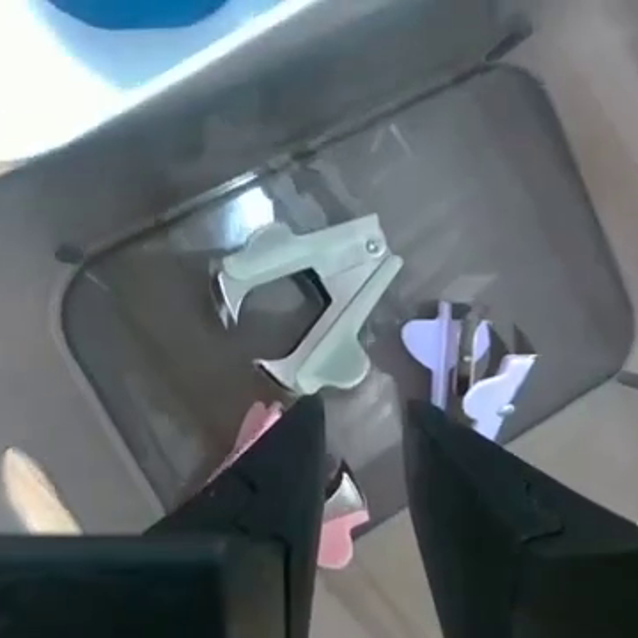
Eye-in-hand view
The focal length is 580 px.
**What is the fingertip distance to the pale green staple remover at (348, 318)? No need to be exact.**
6 centimetres.

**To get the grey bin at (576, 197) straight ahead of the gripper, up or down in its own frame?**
Up.

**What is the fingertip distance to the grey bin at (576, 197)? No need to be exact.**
13 centimetres.

